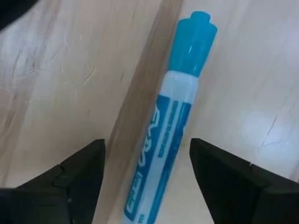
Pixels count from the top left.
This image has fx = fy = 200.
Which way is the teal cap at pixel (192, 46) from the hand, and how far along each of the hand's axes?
Right 17 mm, up 53 mm, back 4 mm
